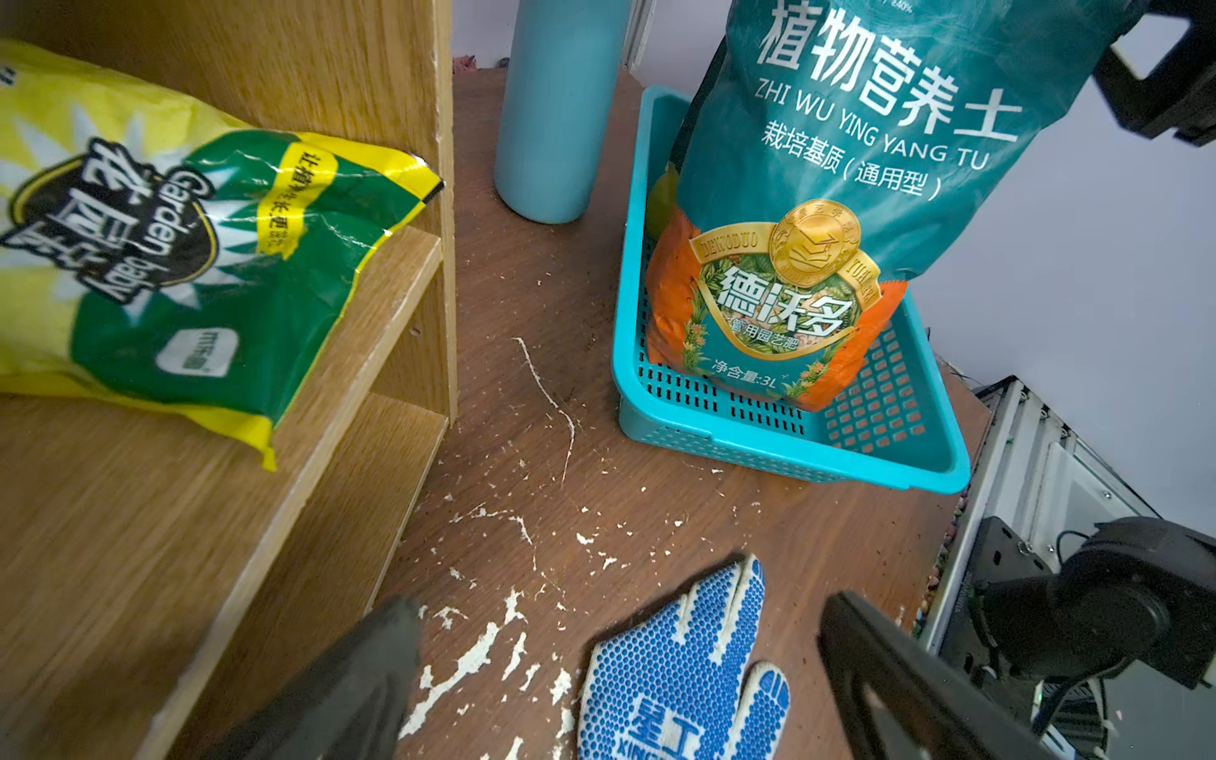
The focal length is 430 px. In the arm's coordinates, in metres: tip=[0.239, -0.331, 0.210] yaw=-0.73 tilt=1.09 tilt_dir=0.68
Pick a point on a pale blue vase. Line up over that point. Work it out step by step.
Pale blue vase: at (567, 43)
Going straight down, the gripper lands at: (511, 658)
Offset right in the picture ≈ -0.025 m (as if seen from straight overhead; perspective puts the point's pixel right of the landing spot)
Offset up in the picture ≈ 0.352 m
Picture right, in the arm's axes = (cos(yaw), sin(yaw)) = (cos(-0.73), sin(-0.73)) = (0.745, -0.667)
Picture up, in the arm's axes = (-sin(yaw), cos(yaw)) = (0.667, 0.745)
Move = offset right × picture right + offset up × picture up = -0.025 × (0.745, -0.667) + 0.352 × (0.667, 0.745) = (0.216, 0.279) m
Target = tip + move = (0.239, -0.331) + (0.216, 0.279) = (0.455, -0.052) m
Distance to move = √(0.216² + 0.279²) = 0.353 m
Already lined up (within 0.02 m)? 0.353 ≥ 0.02, so no
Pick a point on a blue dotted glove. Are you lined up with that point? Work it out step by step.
Blue dotted glove: at (665, 708)
Going straight down, the gripper lands at: (511, 658)
Offset right in the picture ≈ 0.093 m
Offset up in the picture ≈ -0.023 m
Picture right, in the arm's axes = (cos(yaw), sin(yaw)) = (cos(-0.73), sin(-0.73)) = (0.745, -0.667)
Picture up, in the arm's axes = (-sin(yaw), cos(yaw)) = (0.667, 0.745)
Move = offset right × picture right + offset up × picture up = 0.093 × (0.745, -0.667) + (-0.023) × (0.667, 0.745) = (0.054, -0.079) m
Target = tip + move = (0.239, -0.331) + (0.054, -0.079) = (0.293, -0.410) m
Distance to move = √(0.054² + (-0.079)²) = 0.096 m
Lined up (within 0.02 m)? 0.096 ≥ 0.02, so no
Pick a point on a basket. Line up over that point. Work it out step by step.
Basket: at (884, 436)
Going straight down, the gripper lands at: (511, 658)
Offset right in the picture ≈ 0.272 m
Offset up in the picture ≈ 0.144 m
Picture right, in the arm's axes = (cos(yaw), sin(yaw)) = (cos(-0.73), sin(-0.73)) = (0.745, -0.667)
Picture up, in the arm's axes = (-sin(yaw), cos(yaw)) = (0.667, 0.745)
Move = offset right × picture right + offset up × picture up = 0.272 × (0.745, -0.667) + 0.144 × (0.667, 0.745) = (0.299, -0.074) m
Target = tip + move = (0.239, -0.331) + (0.299, -0.074) = (0.538, -0.405) m
Distance to move = √(0.299² + (-0.074)²) = 0.308 m
Already lined up (within 0.02 m)? 0.308 ≥ 0.02, so no
